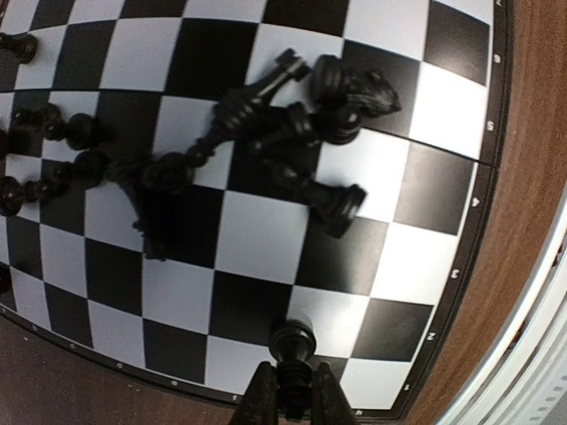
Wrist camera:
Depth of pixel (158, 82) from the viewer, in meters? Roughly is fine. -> roughly 0.10 m
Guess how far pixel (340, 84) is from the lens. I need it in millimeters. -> roughly 85 mm
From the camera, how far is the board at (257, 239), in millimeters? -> roughly 111 mm
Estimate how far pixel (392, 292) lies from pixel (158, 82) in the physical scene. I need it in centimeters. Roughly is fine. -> roughly 13 cm
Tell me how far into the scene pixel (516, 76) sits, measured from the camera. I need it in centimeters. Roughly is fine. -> roughly 11 cm
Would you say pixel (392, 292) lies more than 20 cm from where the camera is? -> no
